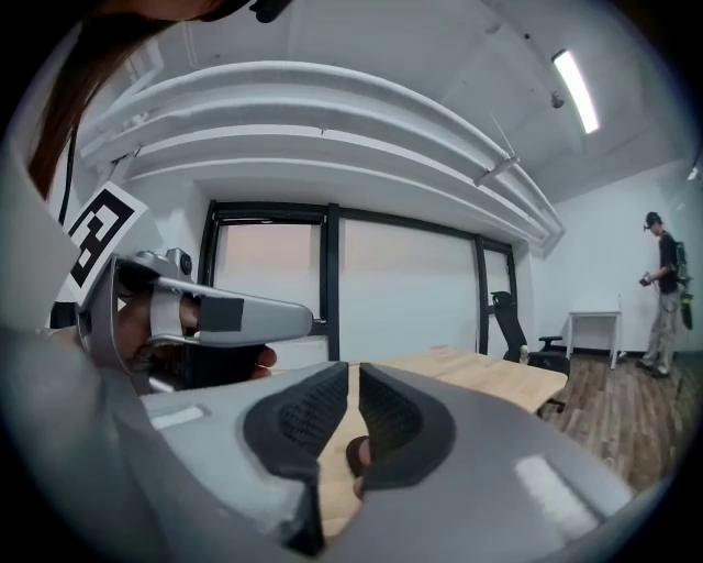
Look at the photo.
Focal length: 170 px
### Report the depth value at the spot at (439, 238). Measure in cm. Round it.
approx. 159 cm

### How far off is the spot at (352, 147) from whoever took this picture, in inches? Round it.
approx. 36 in

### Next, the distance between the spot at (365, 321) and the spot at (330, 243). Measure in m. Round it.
approx. 0.64 m

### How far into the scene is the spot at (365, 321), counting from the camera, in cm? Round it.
approx. 126 cm

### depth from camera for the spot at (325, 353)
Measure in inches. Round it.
approx. 45 in

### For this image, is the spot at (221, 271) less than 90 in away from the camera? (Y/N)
Y

